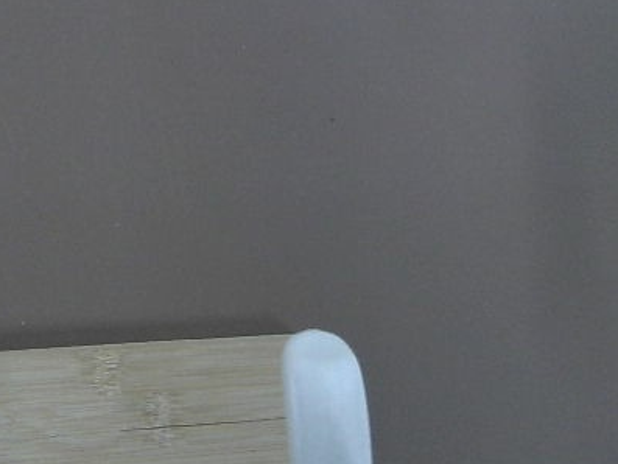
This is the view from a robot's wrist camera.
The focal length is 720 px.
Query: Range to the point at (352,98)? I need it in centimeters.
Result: Around 36.7 centimeters.
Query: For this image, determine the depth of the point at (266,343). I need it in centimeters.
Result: About 32.6 centimeters from the camera.
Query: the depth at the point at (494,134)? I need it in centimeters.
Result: Around 38.1 centimeters.
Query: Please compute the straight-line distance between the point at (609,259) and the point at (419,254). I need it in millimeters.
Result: ~105 millimeters
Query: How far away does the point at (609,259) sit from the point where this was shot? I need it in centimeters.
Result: Looks like 38.9 centimeters.
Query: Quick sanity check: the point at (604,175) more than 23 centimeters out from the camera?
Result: Yes
